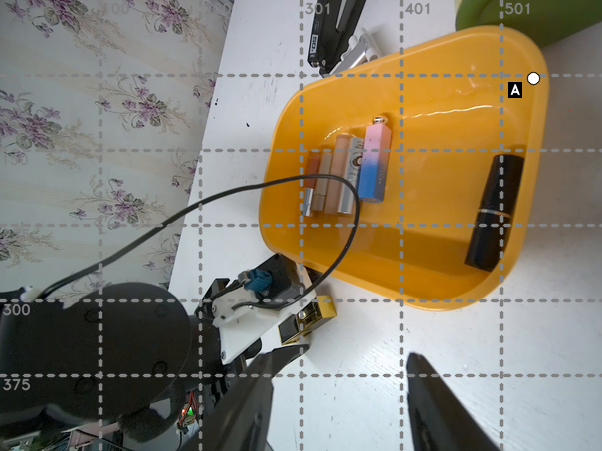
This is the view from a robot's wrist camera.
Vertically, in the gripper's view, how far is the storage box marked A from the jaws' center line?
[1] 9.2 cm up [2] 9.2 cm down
1

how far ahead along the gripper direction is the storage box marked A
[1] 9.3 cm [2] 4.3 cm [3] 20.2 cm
1

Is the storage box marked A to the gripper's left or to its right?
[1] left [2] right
2

